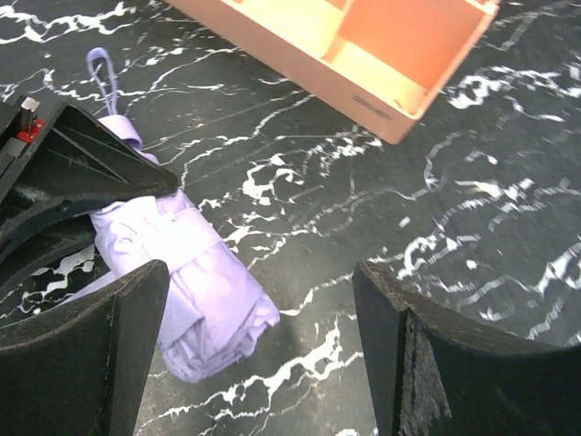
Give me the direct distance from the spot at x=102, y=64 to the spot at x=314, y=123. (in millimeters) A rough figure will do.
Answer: 177
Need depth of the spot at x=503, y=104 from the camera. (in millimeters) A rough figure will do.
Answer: 341
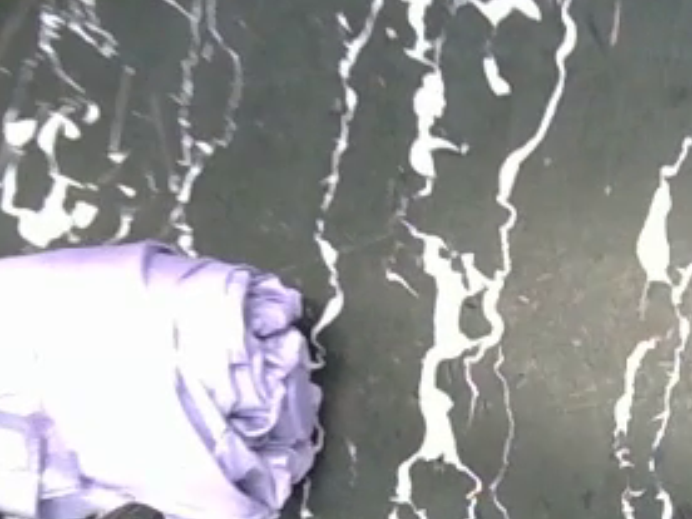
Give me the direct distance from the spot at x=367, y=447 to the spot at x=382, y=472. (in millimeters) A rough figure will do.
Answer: 8
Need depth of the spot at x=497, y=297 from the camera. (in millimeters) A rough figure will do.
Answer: 303
